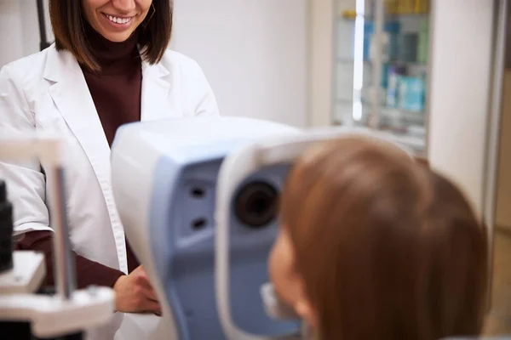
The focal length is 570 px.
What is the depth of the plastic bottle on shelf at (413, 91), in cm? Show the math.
Endpoints: (412, 75), (412, 111)
Physical span ≈ 20.0 cm
Span in the image = 111 - 75 = 36 px
Distance = focal length × physical span / span in the image = 570 × 20.0 / 36 = 316.7 cm
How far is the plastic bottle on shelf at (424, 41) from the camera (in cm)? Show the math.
Endpoints: (424, 20), (422, 63)
Physical span ≈ 23.7 cm
Span in the image = √((424 - 422)² + (63 - 20)²) = 43 px
Distance = focal length × physical span / span in the image = 570 × 23.7 / 43 = 314.2 cm
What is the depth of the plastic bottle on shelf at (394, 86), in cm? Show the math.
Endpoints: (397, 65), (388, 107)
Physical span ≈ 24.9 cm
Span in the image = √((397 - 388)² + (107 - 65)²) = 43 px
Distance = focal length × physical span / span in the image = 570 × 24.9 / 43 = 330.1 cm
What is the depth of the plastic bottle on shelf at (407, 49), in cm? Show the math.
Endpoints: (409, 32), (407, 62)
Physical span ≈ 17.0 cm
Span in the image = √((409 - 407)² + (62 - 32)²) = 30 px
Distance = focal length × physical span / span in the image = 570 × 17.0 / 30 = 323.0 cm
